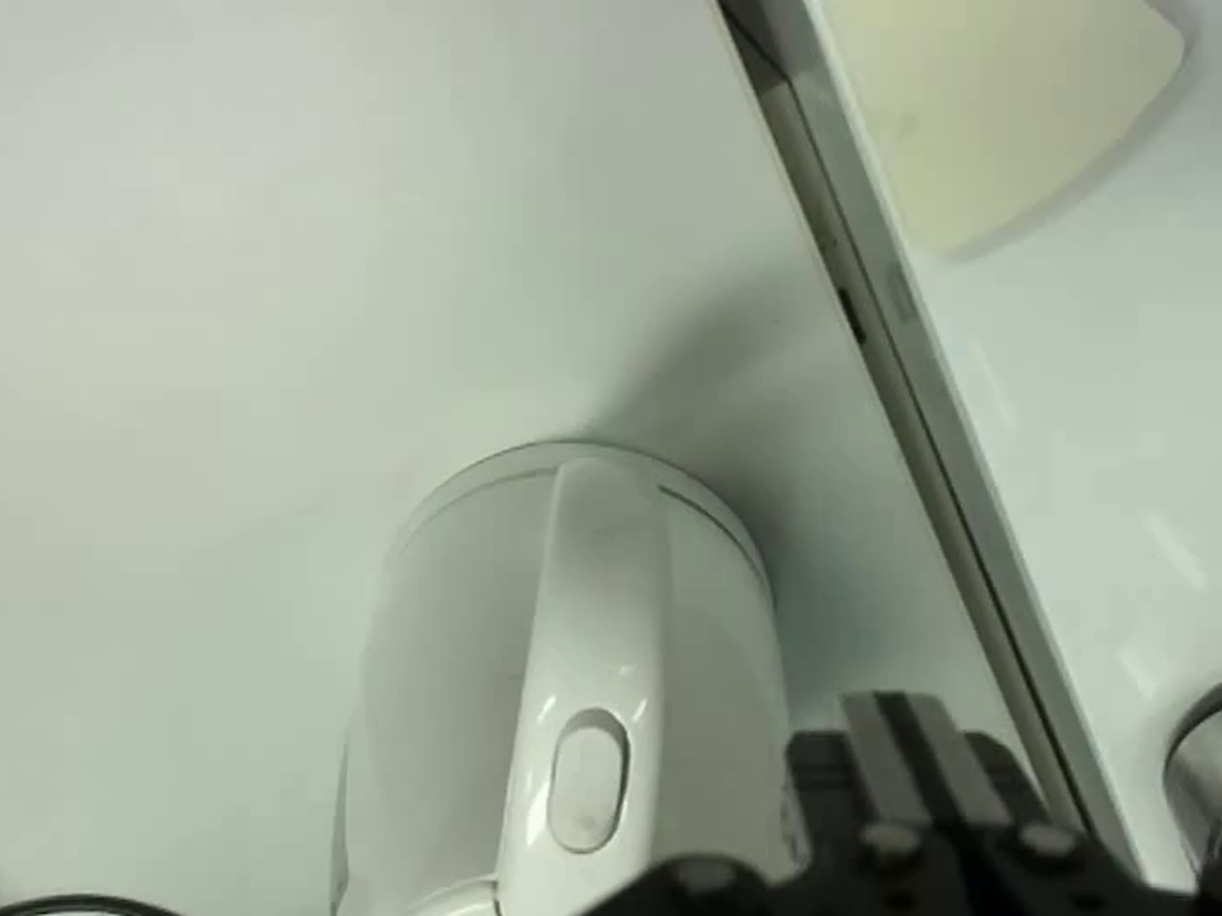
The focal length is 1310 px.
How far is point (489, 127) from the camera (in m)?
0.444
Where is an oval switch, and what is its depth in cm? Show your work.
Position in the image: (591, 748)
Opposite edges: (577, 852), (596, 723)
Size in pixels = √((596 - 577)² + (852 - 723)²) = 130 px
Real size ≈ 3.0 cm
Distance = focal length × real size / size in pixels = 1310 × 3.0 / 130 = 30.2 cm
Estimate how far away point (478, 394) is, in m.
0.490
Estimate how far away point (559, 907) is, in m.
0.300
